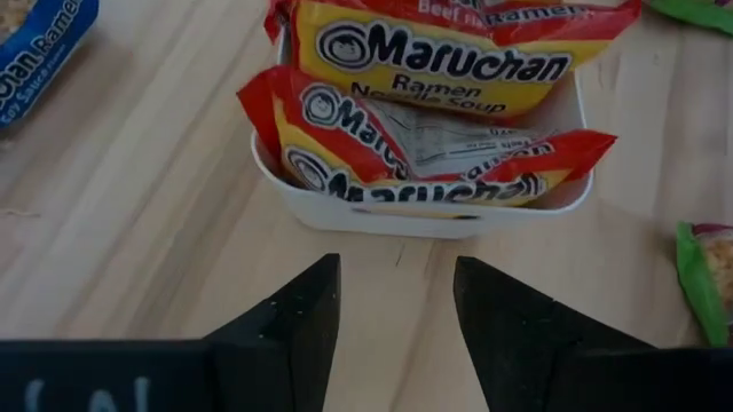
Could you estimate how far the spot at pixel (x=206, y=264) is from the camera in centimetres? Number only.
19.8
Out of the spot at pixel (x=655, y=285) and the spot at pixel (x=72, y=302), which one is the farther away?
spot at pixel (x=655, y=285)
How far off is the spot at pixel (x=572, y=231) from whoever took this picture in centimetres? Number only.
23.9
Range to the spot at pixel (x=352, y=37) in centimetres? Number only.
13.7
